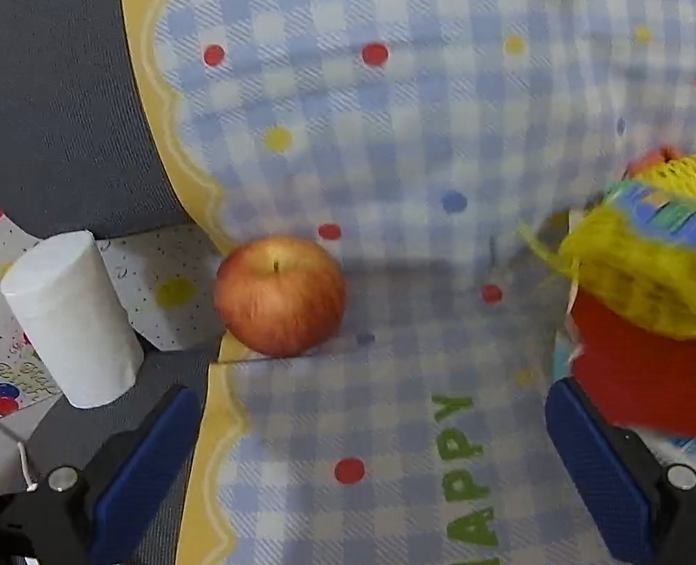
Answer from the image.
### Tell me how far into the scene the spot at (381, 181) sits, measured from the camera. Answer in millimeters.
The spot at (381, 181) sits about 245 mm away.

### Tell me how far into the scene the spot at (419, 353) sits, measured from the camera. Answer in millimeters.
The spot at (419, 353) sits about 253 mm away.

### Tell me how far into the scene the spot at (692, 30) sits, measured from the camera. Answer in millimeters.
The spot at (692, 30) sits about 182 mm away.

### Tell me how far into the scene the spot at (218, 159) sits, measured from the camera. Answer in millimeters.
The spot at (218, 159) sits about 232 mm away.

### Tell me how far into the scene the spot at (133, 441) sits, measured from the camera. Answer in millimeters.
The spot at (133, 441) sits about 81 mm away.

